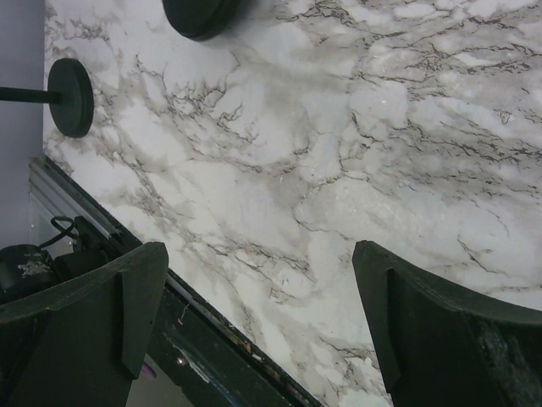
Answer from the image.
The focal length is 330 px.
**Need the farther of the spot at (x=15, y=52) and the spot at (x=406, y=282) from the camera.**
The spot at (x=15, y=52).

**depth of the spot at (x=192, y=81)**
About 332 mm.

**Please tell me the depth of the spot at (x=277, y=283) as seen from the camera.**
About 311 mm.

